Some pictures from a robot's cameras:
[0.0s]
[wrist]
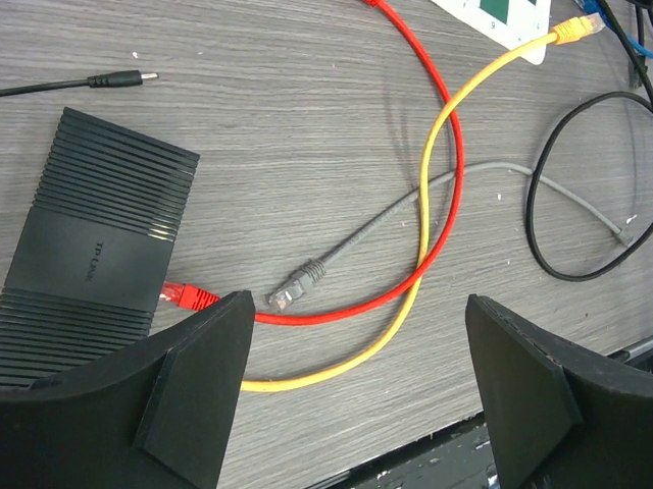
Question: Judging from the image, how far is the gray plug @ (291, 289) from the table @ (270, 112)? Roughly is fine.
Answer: about 12 centimetres

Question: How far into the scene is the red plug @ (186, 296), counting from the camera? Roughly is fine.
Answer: about 25 centimetres

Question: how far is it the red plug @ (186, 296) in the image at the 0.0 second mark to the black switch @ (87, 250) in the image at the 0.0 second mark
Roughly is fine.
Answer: about 5 centimetres

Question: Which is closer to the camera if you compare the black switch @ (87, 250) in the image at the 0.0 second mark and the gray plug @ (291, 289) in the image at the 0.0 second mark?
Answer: the black switch

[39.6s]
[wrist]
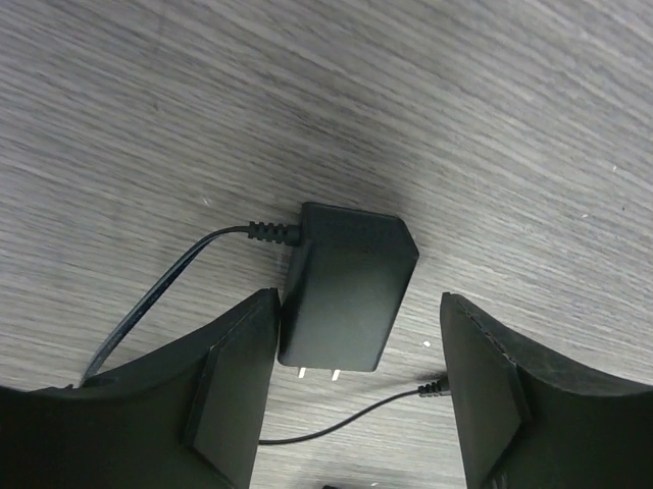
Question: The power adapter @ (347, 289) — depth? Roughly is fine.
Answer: about 13 centimetres

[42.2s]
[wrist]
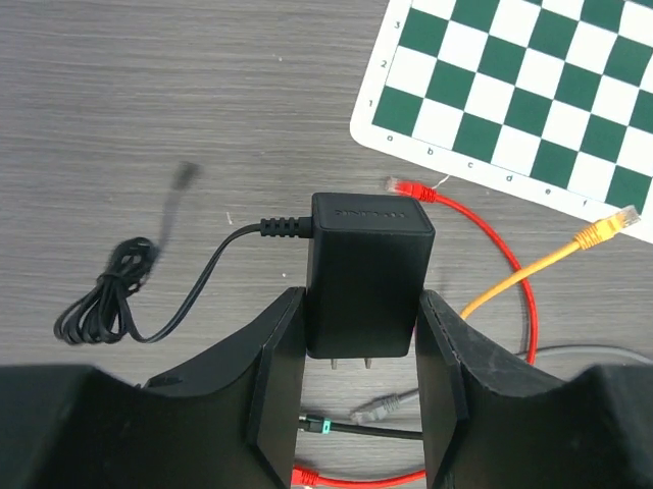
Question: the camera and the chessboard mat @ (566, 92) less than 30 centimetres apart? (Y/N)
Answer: N

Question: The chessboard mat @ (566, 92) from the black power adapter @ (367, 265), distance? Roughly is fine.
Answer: about 35 centimetres

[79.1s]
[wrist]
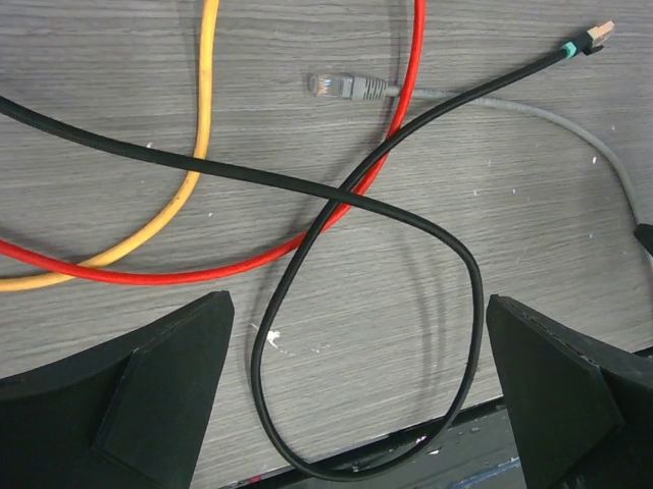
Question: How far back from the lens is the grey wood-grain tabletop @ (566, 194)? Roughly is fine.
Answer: about 33 centimetres

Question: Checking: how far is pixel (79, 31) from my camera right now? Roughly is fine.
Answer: about 21 centimetres

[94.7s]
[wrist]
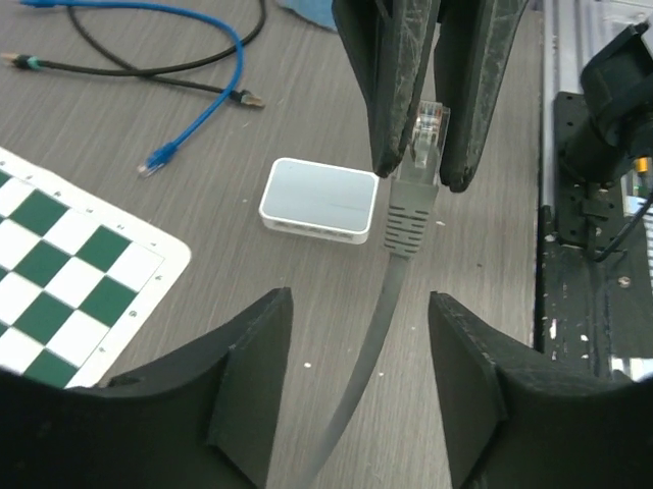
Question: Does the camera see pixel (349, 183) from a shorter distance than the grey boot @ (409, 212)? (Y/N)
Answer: N

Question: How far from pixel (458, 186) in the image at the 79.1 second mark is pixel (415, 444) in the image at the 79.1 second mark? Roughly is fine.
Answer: about 20 centimetres

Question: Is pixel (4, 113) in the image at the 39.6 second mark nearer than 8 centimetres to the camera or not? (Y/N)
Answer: N

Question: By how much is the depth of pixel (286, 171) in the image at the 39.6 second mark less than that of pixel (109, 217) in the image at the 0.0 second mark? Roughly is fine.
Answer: 9 centimetres

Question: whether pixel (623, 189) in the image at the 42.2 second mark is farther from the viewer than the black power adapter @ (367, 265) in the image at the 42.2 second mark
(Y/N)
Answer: Y

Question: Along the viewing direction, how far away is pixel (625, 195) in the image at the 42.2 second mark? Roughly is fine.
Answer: about 37 centimetres

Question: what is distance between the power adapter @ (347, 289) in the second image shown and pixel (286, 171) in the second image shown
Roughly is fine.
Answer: about 4 centimetres

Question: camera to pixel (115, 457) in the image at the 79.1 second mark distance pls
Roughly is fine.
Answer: about 8 centimetres

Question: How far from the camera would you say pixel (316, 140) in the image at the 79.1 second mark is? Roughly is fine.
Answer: about 26 centimetres

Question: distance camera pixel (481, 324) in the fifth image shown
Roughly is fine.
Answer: about 11 centimetres

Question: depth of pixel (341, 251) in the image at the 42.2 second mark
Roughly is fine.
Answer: about 12 centimetres

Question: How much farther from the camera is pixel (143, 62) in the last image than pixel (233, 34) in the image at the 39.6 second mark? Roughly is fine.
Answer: 41 centimetres

